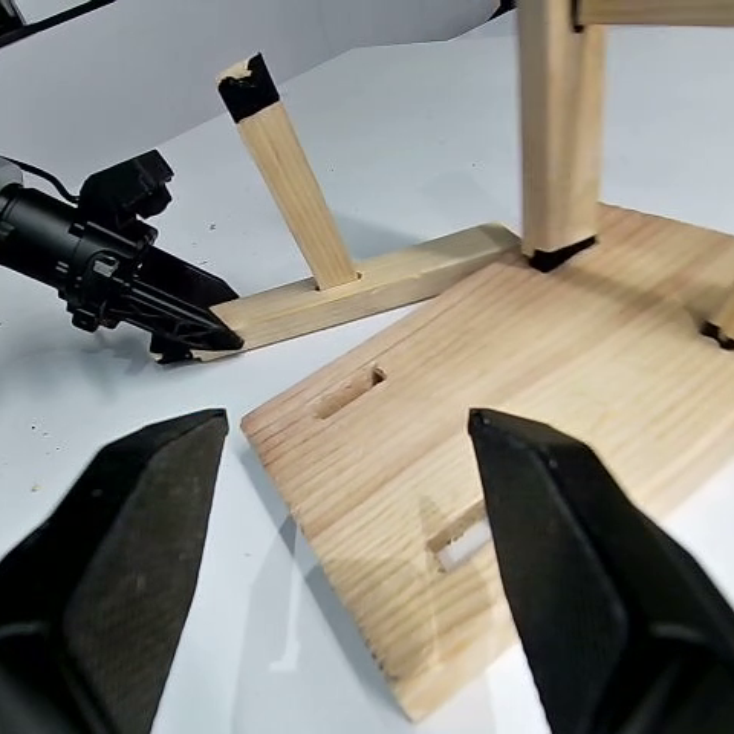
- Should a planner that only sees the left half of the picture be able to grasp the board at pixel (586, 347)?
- no
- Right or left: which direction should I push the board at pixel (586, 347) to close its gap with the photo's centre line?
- left
